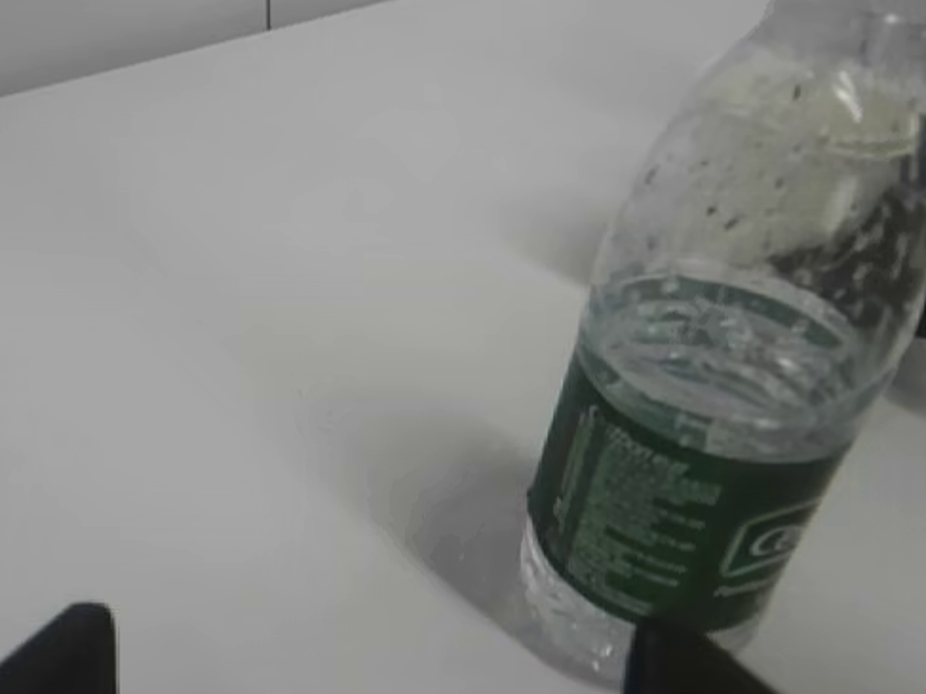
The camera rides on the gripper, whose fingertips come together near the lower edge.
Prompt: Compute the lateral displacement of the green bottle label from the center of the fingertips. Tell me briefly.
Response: It's 2.2 inches to the right.

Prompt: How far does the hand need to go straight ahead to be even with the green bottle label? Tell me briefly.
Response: Something like 2.7 inches.

